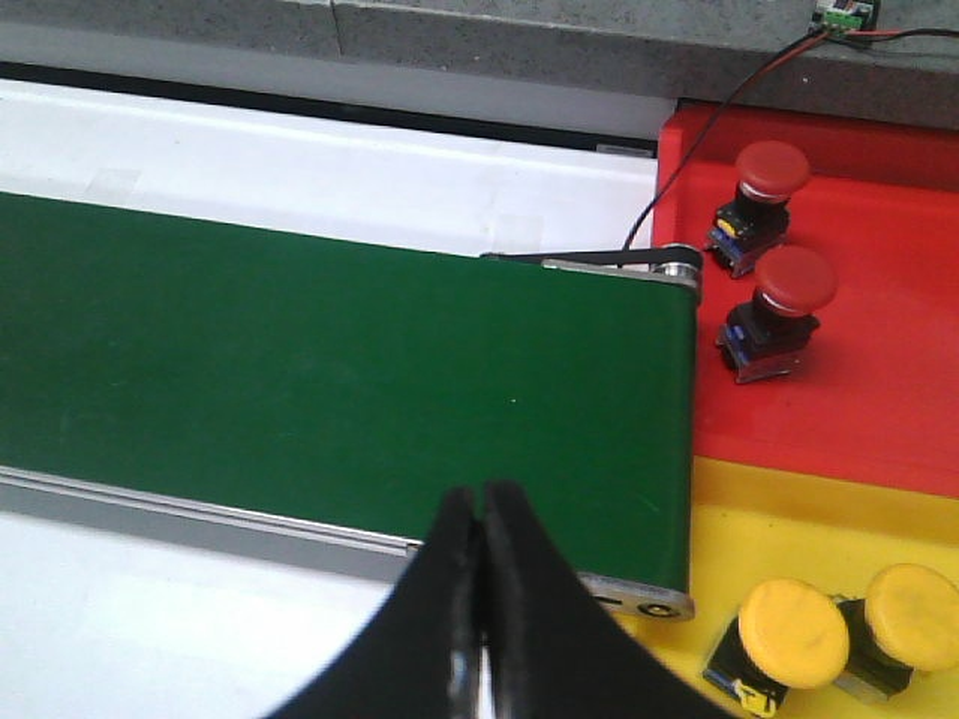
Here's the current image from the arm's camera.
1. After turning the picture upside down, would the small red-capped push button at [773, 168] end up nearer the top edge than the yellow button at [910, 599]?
no
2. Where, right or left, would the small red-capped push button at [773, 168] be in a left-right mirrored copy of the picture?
left
